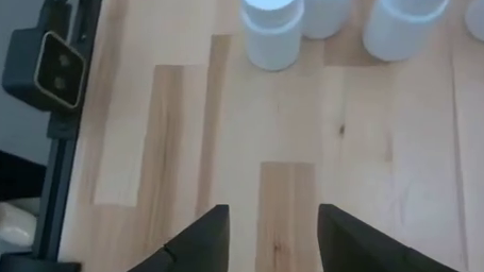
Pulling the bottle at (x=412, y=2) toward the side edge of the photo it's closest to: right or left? Right.
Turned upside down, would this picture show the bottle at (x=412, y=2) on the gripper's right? No.
